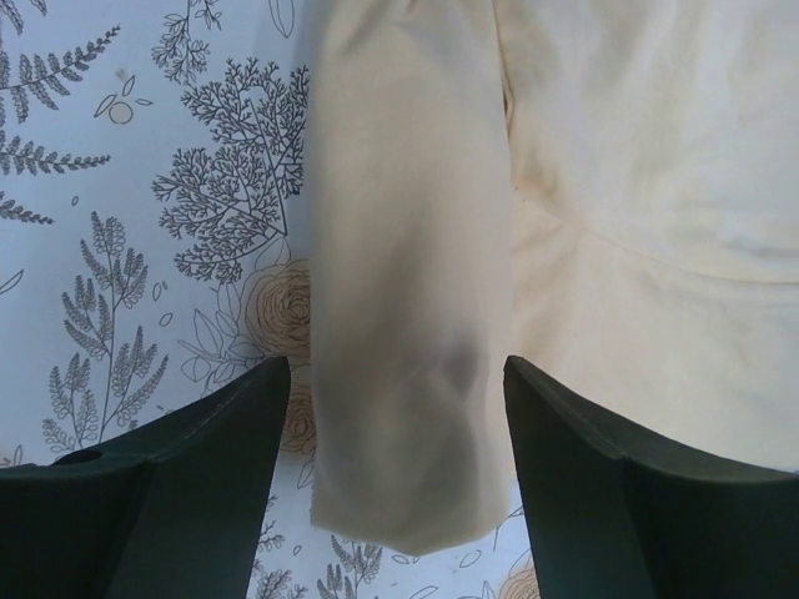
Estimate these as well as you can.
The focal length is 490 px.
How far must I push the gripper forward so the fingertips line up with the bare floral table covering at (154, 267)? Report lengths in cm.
3.9 centimeters in the pointing direction.
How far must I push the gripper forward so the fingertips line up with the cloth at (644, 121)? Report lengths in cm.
11.0 centimeters in the pointing direction.
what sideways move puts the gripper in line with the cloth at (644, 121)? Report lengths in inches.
From here, 4.1 inches to the right.
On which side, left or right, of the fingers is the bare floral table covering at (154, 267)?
Left.
